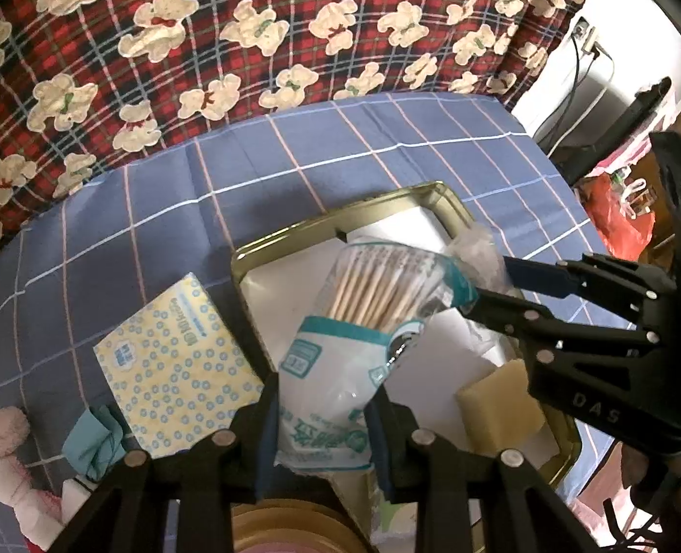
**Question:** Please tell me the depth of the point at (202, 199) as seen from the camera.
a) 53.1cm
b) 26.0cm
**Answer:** b

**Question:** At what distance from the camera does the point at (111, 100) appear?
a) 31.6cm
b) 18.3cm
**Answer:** b

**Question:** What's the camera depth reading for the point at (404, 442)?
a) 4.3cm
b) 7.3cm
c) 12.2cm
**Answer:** b

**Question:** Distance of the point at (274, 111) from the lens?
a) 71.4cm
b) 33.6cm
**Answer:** b

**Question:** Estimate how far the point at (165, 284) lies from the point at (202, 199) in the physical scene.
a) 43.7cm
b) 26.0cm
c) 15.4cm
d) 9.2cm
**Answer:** d

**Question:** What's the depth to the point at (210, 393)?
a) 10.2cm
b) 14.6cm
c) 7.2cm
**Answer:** b

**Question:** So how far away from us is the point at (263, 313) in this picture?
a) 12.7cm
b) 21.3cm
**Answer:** b

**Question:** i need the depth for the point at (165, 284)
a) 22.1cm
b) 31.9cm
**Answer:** a

